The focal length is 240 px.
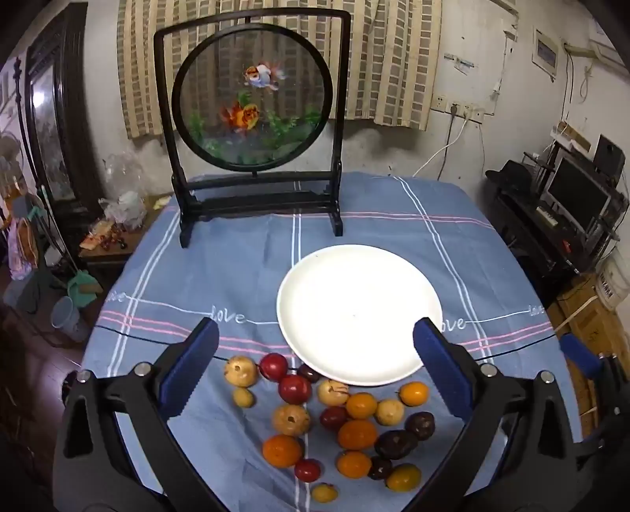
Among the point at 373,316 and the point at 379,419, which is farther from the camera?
the point at 373,316

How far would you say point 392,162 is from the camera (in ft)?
3.715

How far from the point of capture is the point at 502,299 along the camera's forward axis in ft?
1.207

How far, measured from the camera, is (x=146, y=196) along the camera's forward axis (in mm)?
1129

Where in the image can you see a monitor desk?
(523,208)

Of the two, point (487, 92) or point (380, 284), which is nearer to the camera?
point (380, 284)

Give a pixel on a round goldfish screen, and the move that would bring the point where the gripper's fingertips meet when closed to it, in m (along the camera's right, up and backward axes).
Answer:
[256, 130], offset (-0.109, 0.259, -0.278)

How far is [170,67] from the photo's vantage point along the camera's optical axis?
703 millimetres

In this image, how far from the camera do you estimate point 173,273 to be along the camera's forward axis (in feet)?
1.341

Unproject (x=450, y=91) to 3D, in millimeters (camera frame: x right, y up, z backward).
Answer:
(654, 759, -845)

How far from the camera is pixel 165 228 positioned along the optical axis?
1.622ft

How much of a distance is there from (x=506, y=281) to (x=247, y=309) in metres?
0.522

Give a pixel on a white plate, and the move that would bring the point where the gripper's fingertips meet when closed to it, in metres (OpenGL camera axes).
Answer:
(358,276), offset (0.078, -0.012, -0.286)

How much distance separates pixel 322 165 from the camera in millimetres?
1159

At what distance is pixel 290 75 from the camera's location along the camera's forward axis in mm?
342

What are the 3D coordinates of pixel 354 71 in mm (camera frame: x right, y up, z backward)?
(159, 700, -756)

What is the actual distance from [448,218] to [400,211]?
132mm

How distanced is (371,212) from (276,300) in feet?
1.029

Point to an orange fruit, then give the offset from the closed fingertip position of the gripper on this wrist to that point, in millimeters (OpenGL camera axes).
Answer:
[357,434], offset (48, -172, -78)

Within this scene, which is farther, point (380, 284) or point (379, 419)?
point (380, 284)

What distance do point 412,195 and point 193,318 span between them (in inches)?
23.32
